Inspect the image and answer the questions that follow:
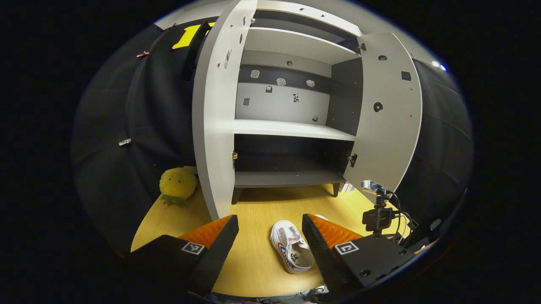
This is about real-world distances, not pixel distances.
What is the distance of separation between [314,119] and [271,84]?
0.306 meters

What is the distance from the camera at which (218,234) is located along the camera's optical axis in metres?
0.098

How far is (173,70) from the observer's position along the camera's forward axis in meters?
0.484

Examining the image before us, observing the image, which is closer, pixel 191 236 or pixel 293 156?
pixel 191 236

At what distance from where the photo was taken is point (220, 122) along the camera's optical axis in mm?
239

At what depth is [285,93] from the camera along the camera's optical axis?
601 millimetres

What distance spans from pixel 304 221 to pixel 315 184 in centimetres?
34.7

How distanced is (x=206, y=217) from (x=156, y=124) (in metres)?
0.696

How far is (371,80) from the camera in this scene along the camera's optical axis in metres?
0.323

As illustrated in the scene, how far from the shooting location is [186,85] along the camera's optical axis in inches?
21.94

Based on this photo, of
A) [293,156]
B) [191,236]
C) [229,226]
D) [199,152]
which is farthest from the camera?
[293,156]

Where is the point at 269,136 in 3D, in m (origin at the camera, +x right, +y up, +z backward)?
(-0.003, 0.089, -0.649)

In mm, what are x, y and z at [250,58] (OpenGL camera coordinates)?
(-94, 516, -490)

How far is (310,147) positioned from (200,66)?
2.223 feet

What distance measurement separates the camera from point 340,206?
0.463 meters

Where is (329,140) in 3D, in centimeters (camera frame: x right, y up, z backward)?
(30.9, 6.9, -64.0)

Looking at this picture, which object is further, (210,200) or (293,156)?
(293,156)

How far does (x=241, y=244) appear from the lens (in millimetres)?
298

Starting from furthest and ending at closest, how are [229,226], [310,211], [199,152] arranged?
[310,211], [199,152], [229,226]

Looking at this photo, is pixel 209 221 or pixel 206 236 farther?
pixel 209 221

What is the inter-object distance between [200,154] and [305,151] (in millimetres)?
623

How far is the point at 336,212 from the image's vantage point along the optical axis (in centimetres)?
43.2

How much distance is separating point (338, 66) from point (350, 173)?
62.7 cm
